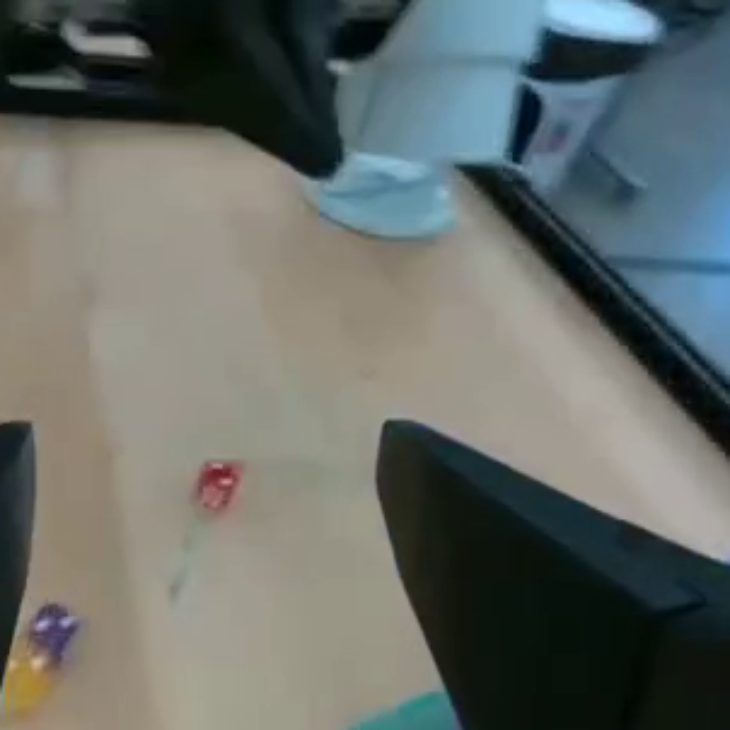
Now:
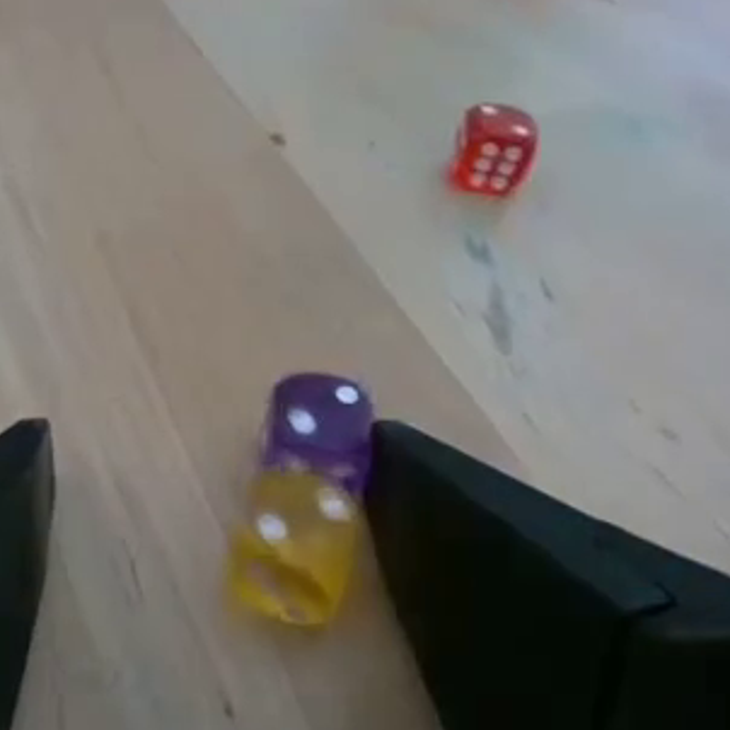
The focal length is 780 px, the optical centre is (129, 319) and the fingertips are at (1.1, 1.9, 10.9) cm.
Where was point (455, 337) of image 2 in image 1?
[149, 590]
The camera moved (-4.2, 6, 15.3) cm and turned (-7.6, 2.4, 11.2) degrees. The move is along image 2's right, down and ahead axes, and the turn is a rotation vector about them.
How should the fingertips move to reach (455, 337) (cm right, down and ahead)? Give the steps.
Same point in image 1: (149, 590)
Lens distortion: small
Without the rotation = (149, 590) rotated by (7.6, -2.4, -11.2) degrees = (157, 473)
Shift in x = 157 - 455 = -298 px
Pixels from centre = 157 - 129 = 28 px
Depth = (focal length * move right - pixels from centre * move ahead) / shift = (780 * (-4.2) - 28 * 15.3) / (-298) = (-3276 - 428.4) / (-298) = -3704.4 / (-298) = 12.4 cm
Right of the camera = (x - centre x) * depth / focal length = (455 - 129) * 12.4 / 780 = 5.2 cm
Down from the camera = (y - centre y) * depth / focal length = (337 - 319) * 12.4 / 780 = 0.3 cm
Offset = (right, down, depth) - fingertips = (5.2, 0.3, 12.4) - (1.1, 1.9, 10.9) = (4.1, -1.6, 1.5) cm
Between the fingers? no
